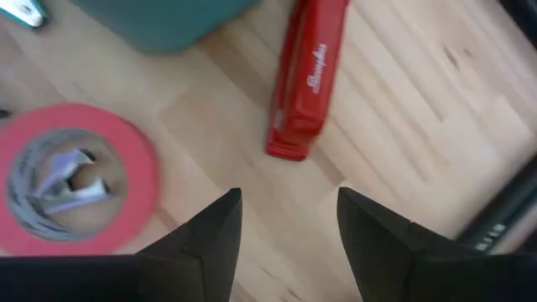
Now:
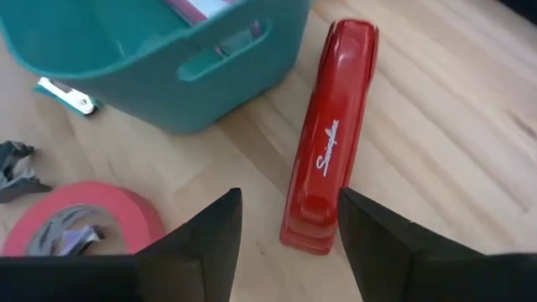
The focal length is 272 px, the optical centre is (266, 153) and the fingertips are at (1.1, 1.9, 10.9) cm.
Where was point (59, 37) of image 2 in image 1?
out of view
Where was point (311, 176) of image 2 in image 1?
[304, 94]
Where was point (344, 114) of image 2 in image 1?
[329, 39]
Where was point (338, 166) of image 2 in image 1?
[325, 85]
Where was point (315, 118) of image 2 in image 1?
[302, 42]
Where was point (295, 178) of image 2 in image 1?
[288, 95]
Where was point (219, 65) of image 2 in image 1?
out of view
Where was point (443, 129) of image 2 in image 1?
[394, 56]
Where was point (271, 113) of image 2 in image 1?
[249, 35]
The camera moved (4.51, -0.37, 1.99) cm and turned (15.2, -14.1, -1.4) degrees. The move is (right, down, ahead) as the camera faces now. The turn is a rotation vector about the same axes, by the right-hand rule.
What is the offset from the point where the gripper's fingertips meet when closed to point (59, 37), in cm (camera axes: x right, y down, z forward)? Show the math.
Match in image 1: out of view, so can't triangulate
Depth by eye ~ 19.6 cm
Right of the camera ~ -15.1 cm
Down from the camera ~ -8.5 cm
Offset = (right, down, depth) - fingertips = (-15.1, -8.5, 19.6) - (1.1, 1.9, 10.9) = (-16.2, -10.4, 8.7) cm
Would closing now pinch that exact spot? no
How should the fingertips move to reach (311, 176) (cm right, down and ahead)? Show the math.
Match in image 1: (304, 94)
Lens distortion: small
With the camera's turn undone = (304, 94) rotated by (-15.2, 14.1, 1.4) degrees = (376, 168)
Parallax in x = 376 - 311 = 65 px
Pixels from centre = 376 - 266 = 110 px
Depth = (focal length * move right - pixels from centre * move ahead) / parallax = (272 * 4.51 - 110 * 1.99) / 65 = (1226.72 - 218.9) / 65 = 1007.82 / 65 = 15.5 cm
Right of the camera = (x - centre x) * depth / focal length = (311 - 266) * 15.5 / 272 = 2.6 cm
Down from the camera = (y - centre y) * depth / focal length = (176 - 153) * 15.5 / 272 = 1.3 cm
Offset = (right, down, depth) - fingertips = (2.6, 1.3, 15.5) - (1.1, 1.9, 10.9) = (1.5, -0.6, 4.6) cm
Would closing now pinch that exact spot? no
